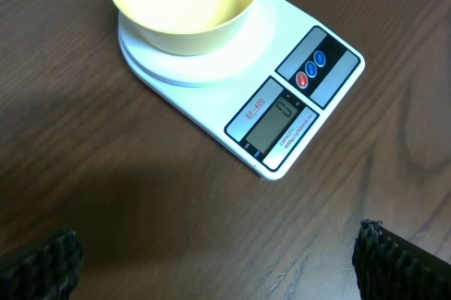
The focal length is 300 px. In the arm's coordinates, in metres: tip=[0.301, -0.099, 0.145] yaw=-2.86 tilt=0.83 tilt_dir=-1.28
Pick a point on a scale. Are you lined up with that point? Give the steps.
Scale: at (260, 90)
Spot straight below the gripper: (220, 250)
Offset right in the picture ~ 0.034 m
Offset up in the picture ~ 0.130 m
Picture right, in the arm's axes = (cos(yaw), sin(yaw)) = (cos(-2.86), sin(-2.86)) = (-0.961, -0.278)
Picture up, in the arm's axes = (-sin(yaw), cos(yaw)) = (0.278, -0.961)
Move = offset right * picture right + offset up * picture up = 0.034 * (-0.961, -0.278) + 0.130 * (0.278, -0.961) = (0.003, -0.134) m
Target = tip + move = (0.301, -0.099) + (0.003, -0.134) = (0.304, -0.233) m
Length of the move = sqrt(0.003**2 + (-0.134)**2) = 0.134 m
Lined up (within 0.02 m)? 0.134 >= 0.02, so no
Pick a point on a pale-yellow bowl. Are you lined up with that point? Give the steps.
Pale-yellow bowl: at (186, 6)
Spot straight below the gripper: (220, 250)
Offset right in the picture ~ -0.030 m
Offset up in the picture ~ 0.198 m
Picture right, in the arm's axes = (cos(yaw), sin(yaw)) = (cos(-2.86), sin(-2.86)) = (-0.961, -0.278)
Picture up, in the arm's axes = (-sin(yaw), cos(yaw)) = (0.278, -0.961)
Move = offset right * picture right + offset up * picture up = -0.030 * (-0.961, -0.278) + 0.198 * (0.278, -0.961) = (0.084, -0.182) m
Target = tip + move = (0.301, -0.099) + (0.084, -0.182) = (0.385, -0.281) m
Length of the move = sqrt(0.084**2 + (-0.182)**2) = 0.200 m
Lined up (within 0.02 m)? 0.200 >= 0.02, so no
